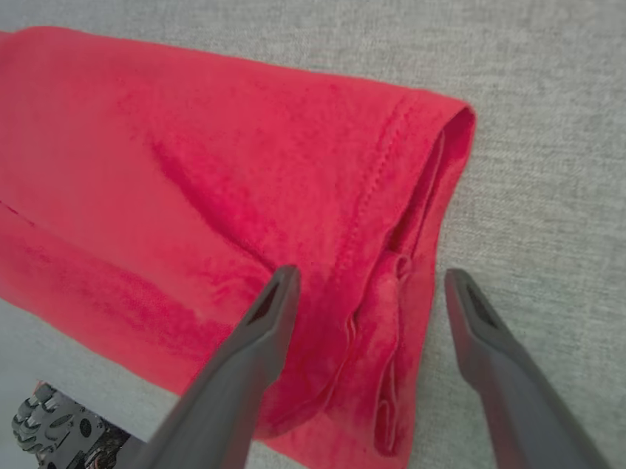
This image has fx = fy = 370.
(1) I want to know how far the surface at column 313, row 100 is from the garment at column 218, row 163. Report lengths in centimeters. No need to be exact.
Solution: The 3D distance between the surface at column 313, row 100 and the garment at column 218, row 163 comes to 4 centimeters.
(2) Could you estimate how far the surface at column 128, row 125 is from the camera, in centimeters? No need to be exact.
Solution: In camera coordinates, the surface at column 128, row 125 has a depth of 16 centimeters.
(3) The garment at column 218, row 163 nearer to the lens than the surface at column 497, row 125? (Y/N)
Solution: N.
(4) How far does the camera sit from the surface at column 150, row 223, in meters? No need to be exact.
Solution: The distance between the lens and the surface at column 150, row 223 is 0.15 meters.
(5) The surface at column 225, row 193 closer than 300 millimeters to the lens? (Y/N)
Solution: Y.
